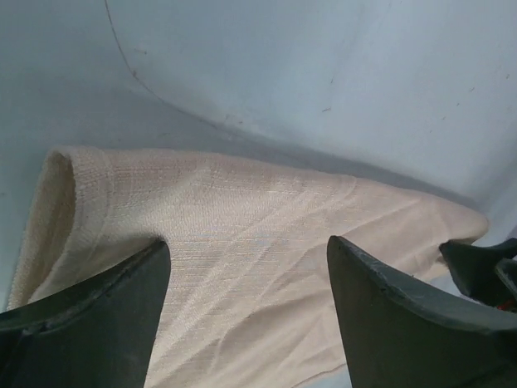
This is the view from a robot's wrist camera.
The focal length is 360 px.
jaw tip to the cloth at (245, 215) distance = 19 millimetres
